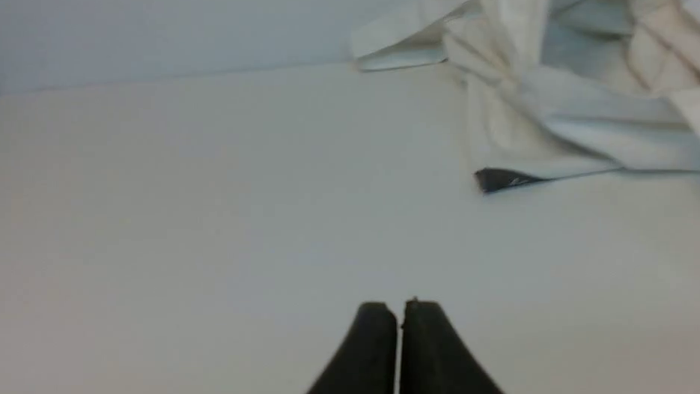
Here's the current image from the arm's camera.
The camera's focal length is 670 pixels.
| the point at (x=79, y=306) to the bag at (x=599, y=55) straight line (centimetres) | 42.1 |
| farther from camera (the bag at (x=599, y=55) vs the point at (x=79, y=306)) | bag at (x=599, y=55) |
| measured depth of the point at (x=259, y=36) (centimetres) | 59.0 |
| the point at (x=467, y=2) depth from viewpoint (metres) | 0.506 |
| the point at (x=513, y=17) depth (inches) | 17.1 |
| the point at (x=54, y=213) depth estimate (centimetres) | 44.8 |
